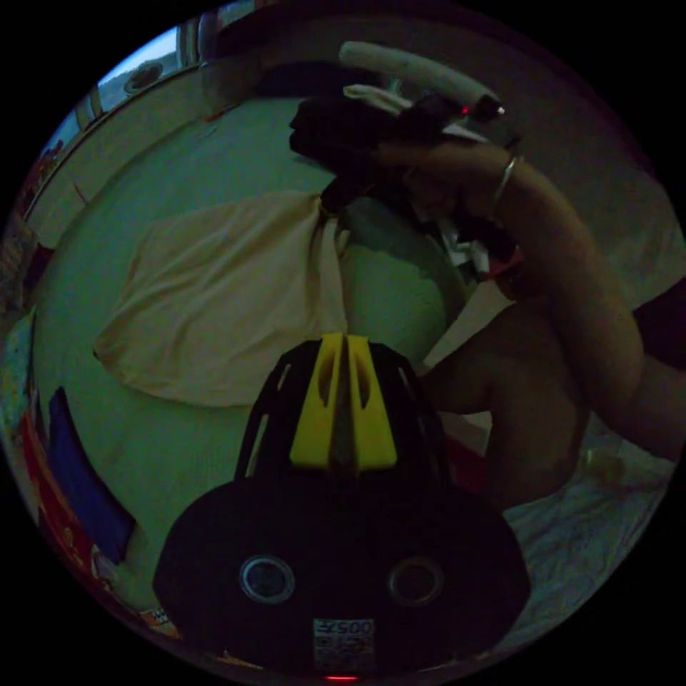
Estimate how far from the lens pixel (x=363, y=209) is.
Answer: ~44.8 cm
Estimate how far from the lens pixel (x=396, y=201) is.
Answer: ~41.4 cm
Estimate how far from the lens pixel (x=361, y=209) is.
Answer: ~44.7 cm
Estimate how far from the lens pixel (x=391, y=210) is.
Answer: ~45.5 cm
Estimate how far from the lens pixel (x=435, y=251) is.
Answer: ~45.0 cm
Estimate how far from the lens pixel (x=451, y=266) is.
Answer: ~45.2 cm
